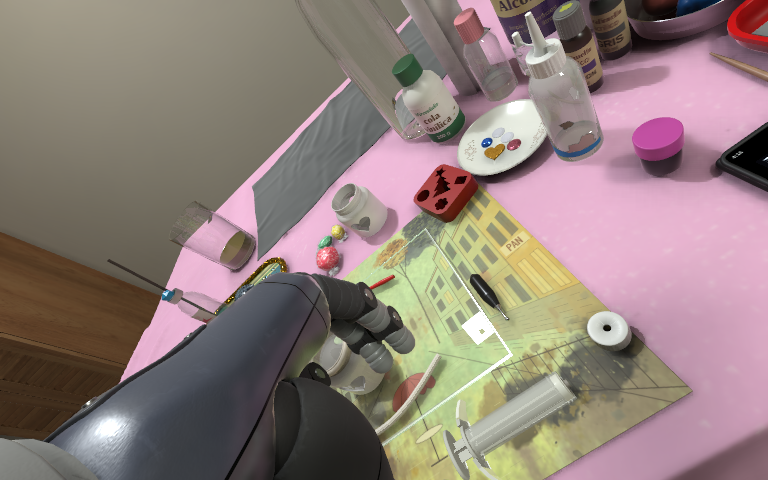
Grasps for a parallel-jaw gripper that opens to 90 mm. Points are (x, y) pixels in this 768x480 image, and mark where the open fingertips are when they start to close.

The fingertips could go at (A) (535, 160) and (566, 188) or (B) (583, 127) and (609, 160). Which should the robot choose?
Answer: B

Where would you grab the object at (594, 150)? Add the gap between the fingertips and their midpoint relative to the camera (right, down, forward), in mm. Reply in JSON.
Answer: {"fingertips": [[557, 170], [614, 126]], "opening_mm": 63, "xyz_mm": [192, -87, 344]}

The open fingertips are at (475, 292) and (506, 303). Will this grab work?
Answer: No

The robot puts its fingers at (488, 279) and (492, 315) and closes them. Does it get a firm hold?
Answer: No

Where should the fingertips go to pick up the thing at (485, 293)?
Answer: [[477, 310], [506, 286]]

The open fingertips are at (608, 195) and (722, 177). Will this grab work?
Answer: No

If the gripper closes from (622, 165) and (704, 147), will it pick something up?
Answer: Yes

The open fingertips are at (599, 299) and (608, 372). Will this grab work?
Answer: Yes

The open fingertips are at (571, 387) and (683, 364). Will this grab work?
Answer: No

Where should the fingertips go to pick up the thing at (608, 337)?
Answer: [[577, 346], [644, 321]]

